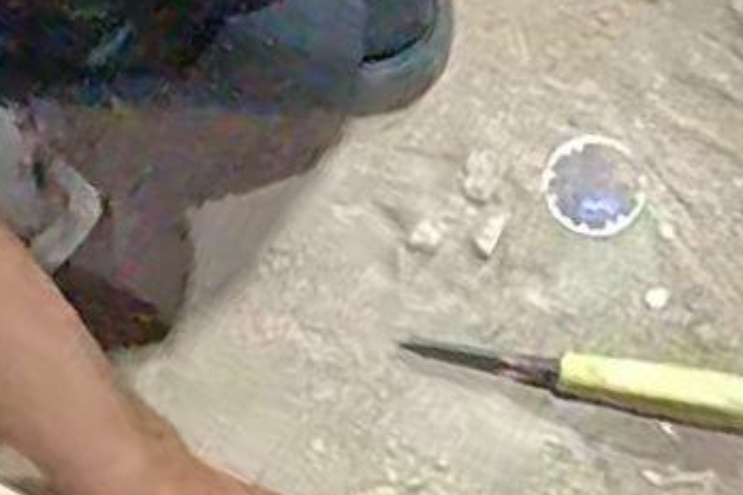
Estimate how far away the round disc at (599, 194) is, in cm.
67.1
